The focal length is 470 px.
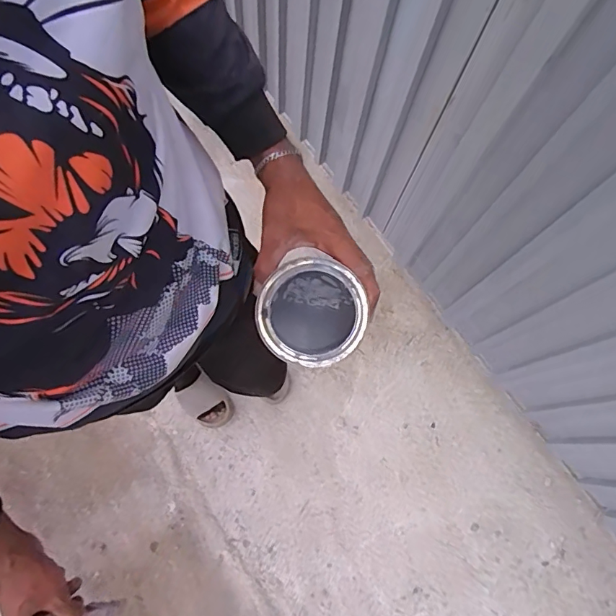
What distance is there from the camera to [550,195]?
0.855 m

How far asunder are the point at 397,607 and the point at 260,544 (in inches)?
15.86

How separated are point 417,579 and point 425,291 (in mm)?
807

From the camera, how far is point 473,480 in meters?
1.355

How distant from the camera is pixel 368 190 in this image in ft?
4.301

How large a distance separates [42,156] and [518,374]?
49.50 inches

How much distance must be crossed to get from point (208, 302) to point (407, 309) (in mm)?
1035

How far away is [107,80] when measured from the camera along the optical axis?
0.222 meters

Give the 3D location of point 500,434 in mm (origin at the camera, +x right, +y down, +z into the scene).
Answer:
(566, 373, 1387)

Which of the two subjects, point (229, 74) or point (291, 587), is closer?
point (229, 74)

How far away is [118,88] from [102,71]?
12 millimetres

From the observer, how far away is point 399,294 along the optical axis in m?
1.492

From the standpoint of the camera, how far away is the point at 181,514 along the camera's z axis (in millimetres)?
1313

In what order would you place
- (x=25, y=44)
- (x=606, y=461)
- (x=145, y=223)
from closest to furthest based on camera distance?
(x=25, y=44), (x=145, y=223), (x=606, y=461)

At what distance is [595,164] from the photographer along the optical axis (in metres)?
0.752

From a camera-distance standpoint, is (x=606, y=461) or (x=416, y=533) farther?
(x=416, y=533)

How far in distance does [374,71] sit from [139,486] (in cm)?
125.6

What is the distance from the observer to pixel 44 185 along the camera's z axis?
22.8cm

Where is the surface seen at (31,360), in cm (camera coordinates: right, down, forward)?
(-18.9, 3.6, 32.1)

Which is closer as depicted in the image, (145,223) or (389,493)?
(145,223)

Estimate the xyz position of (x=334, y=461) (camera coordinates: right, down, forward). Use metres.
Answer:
(0.076, 0.440, 1.351)

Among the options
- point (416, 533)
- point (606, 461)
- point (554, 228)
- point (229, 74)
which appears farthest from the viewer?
point (416, 533)

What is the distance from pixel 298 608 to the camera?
1.264m
